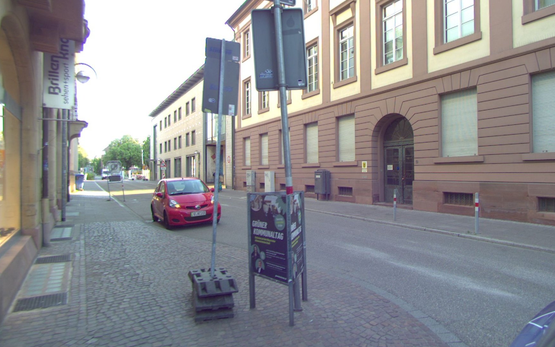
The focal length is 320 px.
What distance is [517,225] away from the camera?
8.21 meters

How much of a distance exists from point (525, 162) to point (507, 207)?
1.34 meters

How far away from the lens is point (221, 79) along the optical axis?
3708mm

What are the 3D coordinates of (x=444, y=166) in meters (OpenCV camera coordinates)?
(5.81, -0.23, 10.86)

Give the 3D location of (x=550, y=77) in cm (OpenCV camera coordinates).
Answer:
(749, -252, 844)

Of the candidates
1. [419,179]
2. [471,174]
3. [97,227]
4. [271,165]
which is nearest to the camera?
[97,227]

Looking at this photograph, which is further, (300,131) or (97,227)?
(300,131)

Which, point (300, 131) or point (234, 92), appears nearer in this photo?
point (234, 92)

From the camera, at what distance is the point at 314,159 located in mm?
17491

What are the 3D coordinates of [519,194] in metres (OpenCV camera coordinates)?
(6.94, 0.58, 8.94)

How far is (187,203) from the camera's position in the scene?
9151 millimetres

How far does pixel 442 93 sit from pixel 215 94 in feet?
32.9

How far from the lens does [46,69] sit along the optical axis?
621 cm

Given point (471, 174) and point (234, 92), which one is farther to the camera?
point (471, 174)

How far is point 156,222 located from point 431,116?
10.2 metres

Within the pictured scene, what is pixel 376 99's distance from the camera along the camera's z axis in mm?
13329

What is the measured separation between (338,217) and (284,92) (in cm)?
809

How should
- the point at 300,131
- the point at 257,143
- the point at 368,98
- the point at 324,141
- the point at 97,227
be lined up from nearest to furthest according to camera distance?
the point at 97,227 → the point at 368,98 → the point at 324,141 → the point at 300,131 → the point at 257,143

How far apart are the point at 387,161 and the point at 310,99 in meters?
5.76

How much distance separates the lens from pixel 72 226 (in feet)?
29.5

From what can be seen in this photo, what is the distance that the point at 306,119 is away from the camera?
57.8 feet

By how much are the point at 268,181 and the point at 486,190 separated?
13.1 metres

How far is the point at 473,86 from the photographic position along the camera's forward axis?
10158mm
